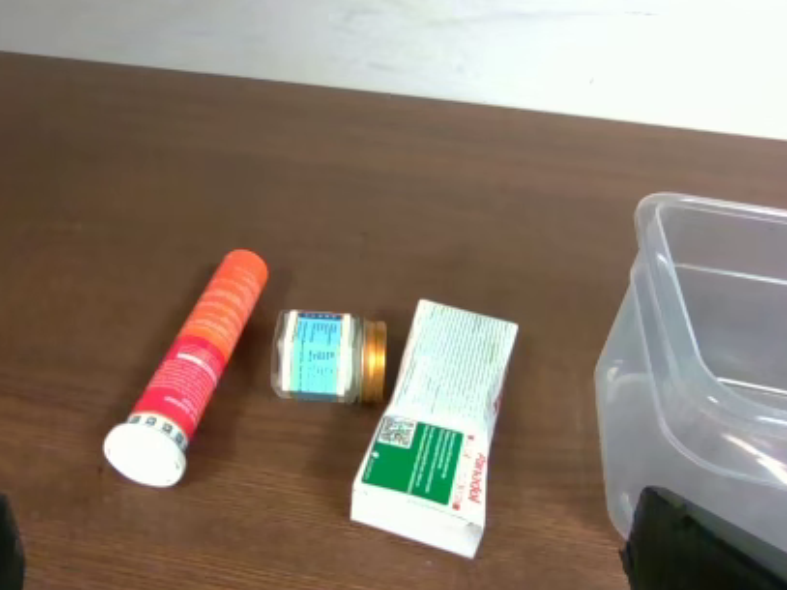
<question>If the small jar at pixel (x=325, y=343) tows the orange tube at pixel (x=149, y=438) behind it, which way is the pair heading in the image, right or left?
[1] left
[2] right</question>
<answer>[2]</answer>
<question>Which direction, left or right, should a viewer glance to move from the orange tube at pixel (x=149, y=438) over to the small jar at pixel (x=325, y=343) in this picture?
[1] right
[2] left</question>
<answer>[1]</answer>
